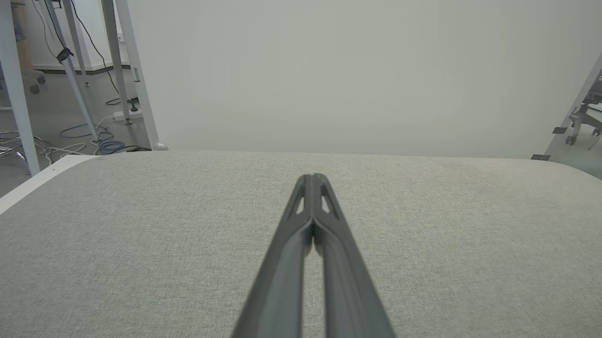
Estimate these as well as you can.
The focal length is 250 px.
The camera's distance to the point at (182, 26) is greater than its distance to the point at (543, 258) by 30.5 cm.
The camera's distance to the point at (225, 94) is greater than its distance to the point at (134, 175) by 27.6 cm.
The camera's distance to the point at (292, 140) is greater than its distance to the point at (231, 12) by 17.1 cm.
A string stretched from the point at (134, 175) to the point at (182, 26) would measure 40.0 cm.
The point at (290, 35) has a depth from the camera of 58.2 cm.
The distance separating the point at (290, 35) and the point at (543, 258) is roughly 61.0 cm.
